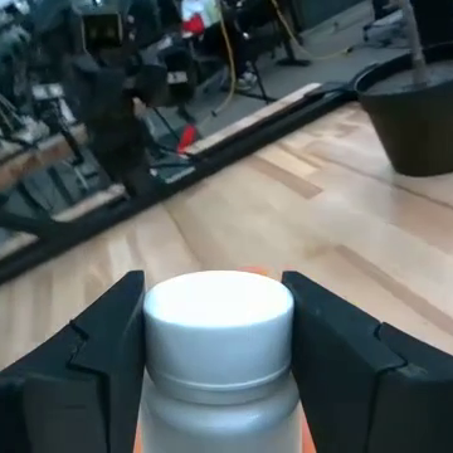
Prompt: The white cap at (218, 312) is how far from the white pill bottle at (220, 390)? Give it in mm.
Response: 16

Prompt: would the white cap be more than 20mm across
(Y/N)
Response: Y

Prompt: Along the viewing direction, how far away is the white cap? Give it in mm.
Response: 89

